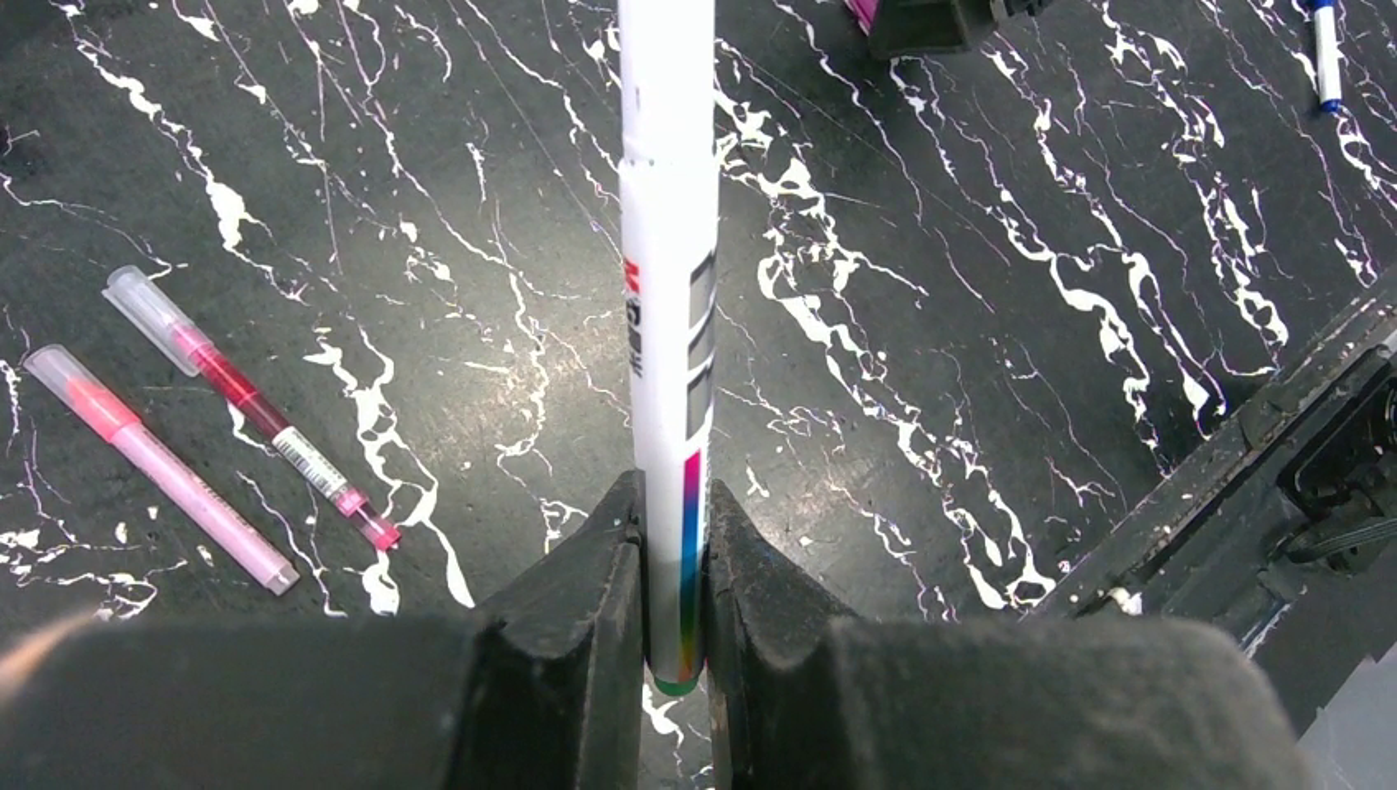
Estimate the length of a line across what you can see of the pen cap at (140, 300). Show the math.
Physical span ~ 3.8 cm
Opposite edges: (113, 273), (190, 350)
Span in pixels = sqrt((190 - 113)**2 + (350 - 273)**2) = 109 px
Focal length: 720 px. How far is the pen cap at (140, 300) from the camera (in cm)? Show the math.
Depth = focal length * physical span / span in pixels = 720 * 3.8 / 109 = 25.1 cm
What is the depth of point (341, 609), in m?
0.269
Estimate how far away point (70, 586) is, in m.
0.247
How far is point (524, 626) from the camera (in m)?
0.071
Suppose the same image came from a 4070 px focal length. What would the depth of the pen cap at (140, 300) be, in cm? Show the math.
Depth = focal length * physical span / span in pixels = 4070 * 3.8 / 109 = 141.9 cm
